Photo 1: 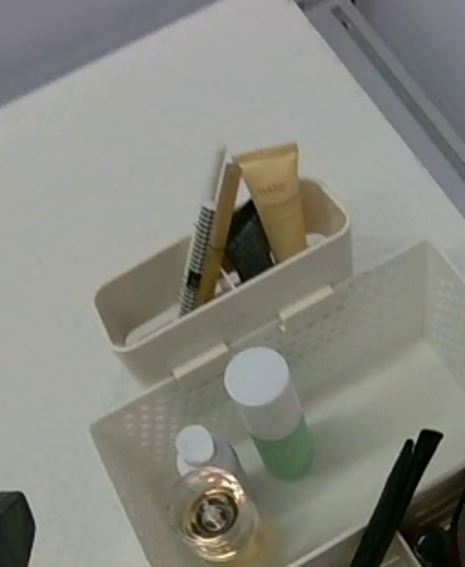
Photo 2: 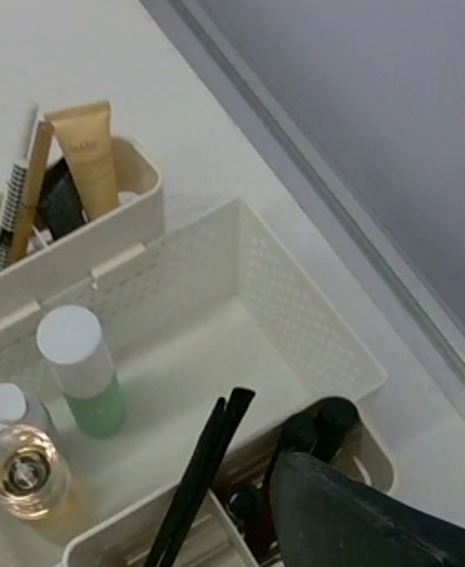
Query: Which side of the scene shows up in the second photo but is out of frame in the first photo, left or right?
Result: Right
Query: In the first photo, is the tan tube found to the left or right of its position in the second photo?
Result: Right
